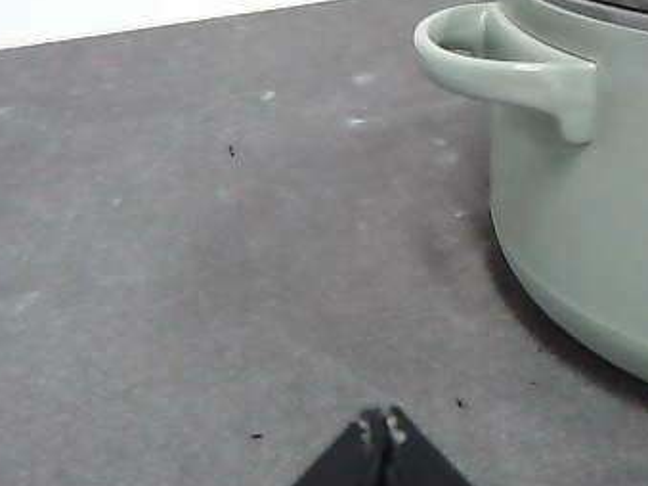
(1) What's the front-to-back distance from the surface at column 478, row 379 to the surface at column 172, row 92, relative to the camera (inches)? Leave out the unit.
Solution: 12.0
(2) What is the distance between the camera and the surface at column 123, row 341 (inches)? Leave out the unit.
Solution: 14.5
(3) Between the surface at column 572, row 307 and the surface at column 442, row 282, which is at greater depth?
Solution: surface at column 442, row 282
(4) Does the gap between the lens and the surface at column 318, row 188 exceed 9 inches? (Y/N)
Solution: Y.
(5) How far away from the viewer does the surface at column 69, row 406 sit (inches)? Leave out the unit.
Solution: 13.2
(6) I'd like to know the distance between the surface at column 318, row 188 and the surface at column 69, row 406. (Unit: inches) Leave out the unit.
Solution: 7.2
